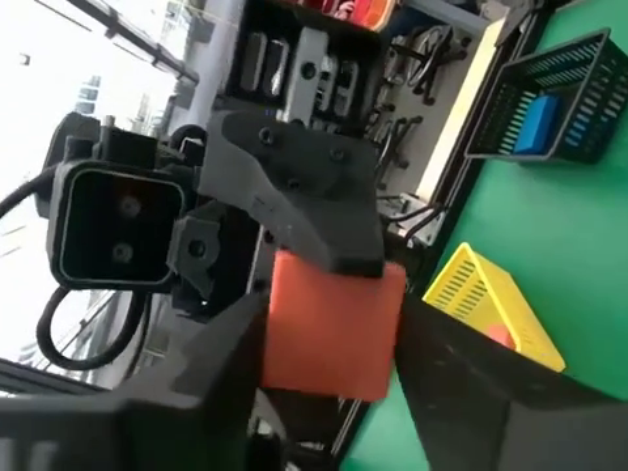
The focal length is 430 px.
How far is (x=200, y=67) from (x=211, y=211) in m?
4.337

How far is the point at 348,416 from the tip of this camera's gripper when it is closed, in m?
0.619

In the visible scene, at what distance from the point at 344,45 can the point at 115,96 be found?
430.1 cm

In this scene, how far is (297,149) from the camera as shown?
5.49 inches

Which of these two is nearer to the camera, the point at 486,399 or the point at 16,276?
the point at 486,399

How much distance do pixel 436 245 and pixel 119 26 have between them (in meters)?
3.632

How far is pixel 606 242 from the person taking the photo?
1.178 ft

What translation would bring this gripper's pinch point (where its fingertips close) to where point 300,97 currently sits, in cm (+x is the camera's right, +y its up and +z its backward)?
(-0.7, 7.1, -5.0)

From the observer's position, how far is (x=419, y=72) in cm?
339.9

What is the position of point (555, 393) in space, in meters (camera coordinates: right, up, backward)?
(0.033, -0.022, -0.060)

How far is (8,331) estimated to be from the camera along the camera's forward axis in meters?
3.391

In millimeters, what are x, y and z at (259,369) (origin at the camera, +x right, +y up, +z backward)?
(-12, -30, -94)

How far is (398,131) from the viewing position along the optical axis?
3.519 metres

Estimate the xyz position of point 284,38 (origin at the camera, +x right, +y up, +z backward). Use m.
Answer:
(-0.011, 0.073, -0.156)

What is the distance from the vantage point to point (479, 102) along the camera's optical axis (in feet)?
1.945

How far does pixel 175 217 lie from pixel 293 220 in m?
0.078

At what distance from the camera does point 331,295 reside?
9.5 centimetres

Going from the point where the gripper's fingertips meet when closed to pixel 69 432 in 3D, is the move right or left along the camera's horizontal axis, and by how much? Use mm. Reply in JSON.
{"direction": "left", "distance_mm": 22}

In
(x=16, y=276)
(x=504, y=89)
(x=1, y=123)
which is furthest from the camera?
(x=16, y=276)

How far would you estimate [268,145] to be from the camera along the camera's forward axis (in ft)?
0.448

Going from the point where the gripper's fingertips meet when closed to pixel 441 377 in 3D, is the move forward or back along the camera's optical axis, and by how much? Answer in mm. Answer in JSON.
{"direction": "back", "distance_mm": 32}

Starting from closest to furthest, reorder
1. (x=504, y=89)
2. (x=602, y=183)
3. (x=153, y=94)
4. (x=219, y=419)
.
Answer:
(x=219, y=419) → (x=602, y=183) → (x=504, y=89) → (x=153, y=94)

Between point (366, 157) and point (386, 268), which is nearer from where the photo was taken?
point (386, 268)

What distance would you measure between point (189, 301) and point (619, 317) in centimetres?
31.9

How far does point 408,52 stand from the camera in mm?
3360

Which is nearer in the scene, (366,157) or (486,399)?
(486,399)
